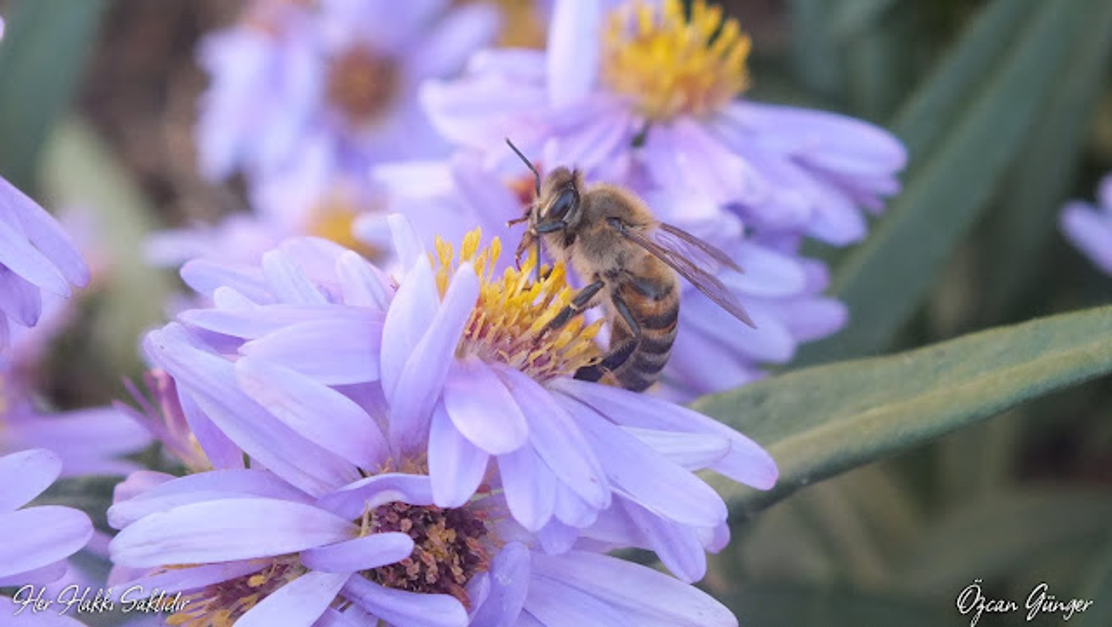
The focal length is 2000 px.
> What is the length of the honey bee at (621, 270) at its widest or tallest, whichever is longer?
15 millimeters
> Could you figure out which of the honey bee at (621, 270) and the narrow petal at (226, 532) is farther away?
The honey bee
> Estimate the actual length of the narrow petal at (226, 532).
11 millimeters
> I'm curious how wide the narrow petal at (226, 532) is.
3 millimeters
